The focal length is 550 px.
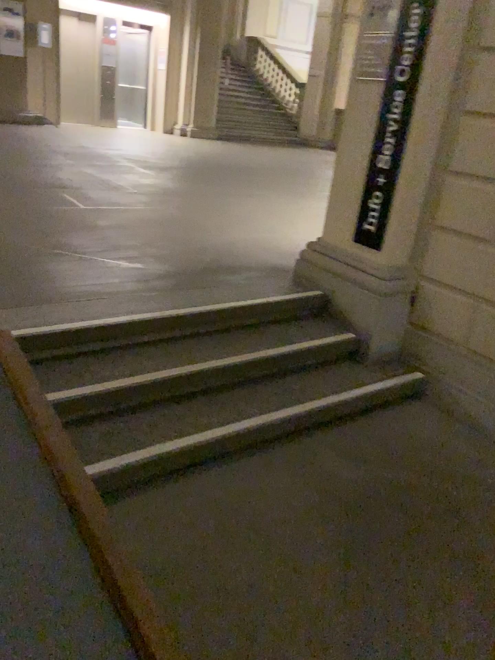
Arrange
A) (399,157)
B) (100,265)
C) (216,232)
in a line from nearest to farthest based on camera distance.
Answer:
1. (399,157)
2. (100,265)
3. (216,232)

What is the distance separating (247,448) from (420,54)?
2.03 meters

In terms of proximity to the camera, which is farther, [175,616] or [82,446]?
[82,446]

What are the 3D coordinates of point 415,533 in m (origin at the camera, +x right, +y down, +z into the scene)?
(0.63, 0.79, 2.05)

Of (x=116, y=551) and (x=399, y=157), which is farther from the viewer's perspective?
(x=399, y=157)

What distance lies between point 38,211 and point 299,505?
3253 mm

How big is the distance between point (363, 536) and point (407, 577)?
0.21m

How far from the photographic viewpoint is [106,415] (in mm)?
2244

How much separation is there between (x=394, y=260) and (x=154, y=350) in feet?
4.53

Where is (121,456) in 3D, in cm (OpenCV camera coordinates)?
(-47, 50, 204)

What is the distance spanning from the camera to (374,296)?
2959mm

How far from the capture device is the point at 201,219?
4637 mm

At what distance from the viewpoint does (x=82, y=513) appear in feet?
4.77

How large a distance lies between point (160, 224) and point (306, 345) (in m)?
2.02

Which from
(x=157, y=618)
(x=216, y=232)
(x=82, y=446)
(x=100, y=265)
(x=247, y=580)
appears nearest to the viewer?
(x=157, y=618)

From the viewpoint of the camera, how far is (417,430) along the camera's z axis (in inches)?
107

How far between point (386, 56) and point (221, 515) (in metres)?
2.35

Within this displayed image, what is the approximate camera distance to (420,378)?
302 cm

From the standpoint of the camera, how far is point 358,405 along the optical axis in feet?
9.10

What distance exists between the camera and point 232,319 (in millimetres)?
2938

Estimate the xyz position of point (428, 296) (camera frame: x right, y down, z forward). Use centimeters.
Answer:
(99, -14, 298)

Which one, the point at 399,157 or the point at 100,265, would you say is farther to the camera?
the point at 100,265

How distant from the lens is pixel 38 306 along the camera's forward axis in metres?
2.55
